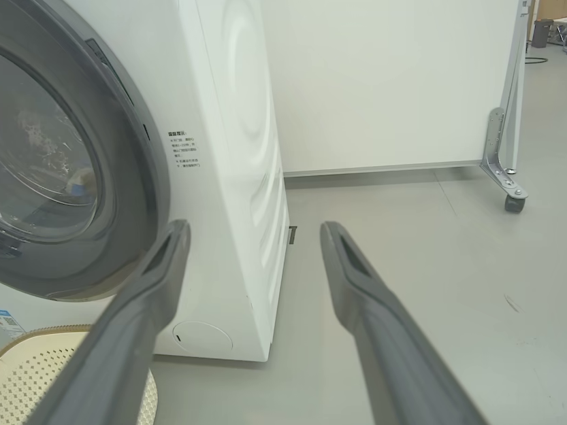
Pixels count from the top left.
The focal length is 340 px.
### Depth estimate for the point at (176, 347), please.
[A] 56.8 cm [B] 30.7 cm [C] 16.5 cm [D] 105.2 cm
A

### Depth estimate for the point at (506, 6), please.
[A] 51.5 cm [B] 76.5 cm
B

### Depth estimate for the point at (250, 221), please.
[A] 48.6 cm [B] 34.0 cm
A

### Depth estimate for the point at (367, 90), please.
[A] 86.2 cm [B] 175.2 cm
A

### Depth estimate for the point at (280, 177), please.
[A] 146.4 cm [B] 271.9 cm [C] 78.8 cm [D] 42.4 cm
C

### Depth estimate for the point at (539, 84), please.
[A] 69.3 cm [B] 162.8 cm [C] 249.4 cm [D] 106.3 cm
B

